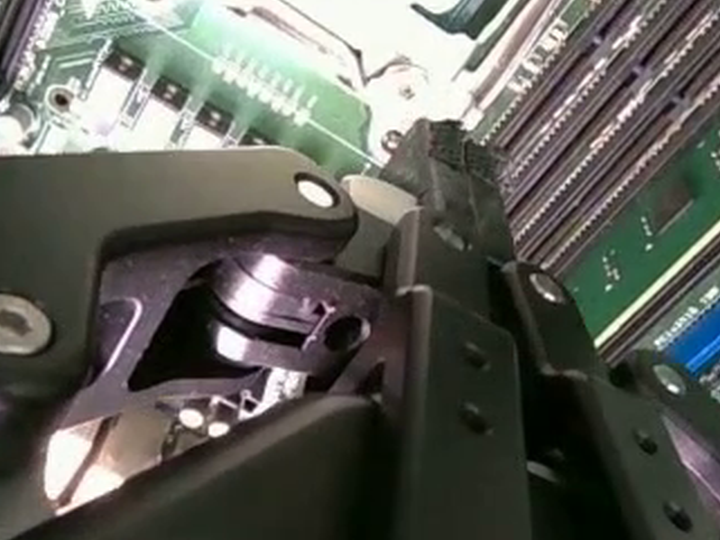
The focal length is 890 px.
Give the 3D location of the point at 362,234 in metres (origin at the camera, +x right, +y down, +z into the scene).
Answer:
(0.000, -0.005, 0.130)

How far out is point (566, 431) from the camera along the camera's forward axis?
10.2cm

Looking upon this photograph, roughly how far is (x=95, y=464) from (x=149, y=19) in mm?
101

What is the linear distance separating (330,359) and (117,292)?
0.04 m

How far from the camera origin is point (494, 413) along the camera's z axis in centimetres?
9.1

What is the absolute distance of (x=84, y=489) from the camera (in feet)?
0.67

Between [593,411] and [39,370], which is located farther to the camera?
[593,411]

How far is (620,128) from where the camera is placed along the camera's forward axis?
0.18m

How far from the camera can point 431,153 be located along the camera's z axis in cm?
15.0

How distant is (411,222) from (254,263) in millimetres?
27

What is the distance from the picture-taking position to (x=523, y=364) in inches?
4.51

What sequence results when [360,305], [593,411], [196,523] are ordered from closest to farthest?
[196,523], [593,411], [360,305]

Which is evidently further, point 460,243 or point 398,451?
point 460,243

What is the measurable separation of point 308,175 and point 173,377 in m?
0.03

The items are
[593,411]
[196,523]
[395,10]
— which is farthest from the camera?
[395,10]

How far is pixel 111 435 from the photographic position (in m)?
0.21

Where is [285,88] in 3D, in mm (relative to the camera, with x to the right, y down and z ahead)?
(-15, -36, 182)

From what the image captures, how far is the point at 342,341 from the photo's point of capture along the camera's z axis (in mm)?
124

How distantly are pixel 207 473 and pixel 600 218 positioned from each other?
0.13 m

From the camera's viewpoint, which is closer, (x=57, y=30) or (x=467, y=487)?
(x=467, y=487)

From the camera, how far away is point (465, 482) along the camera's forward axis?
7.9 cm

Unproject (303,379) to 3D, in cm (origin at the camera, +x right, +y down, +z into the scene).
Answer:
(-0.8, 1.5, 12.4)
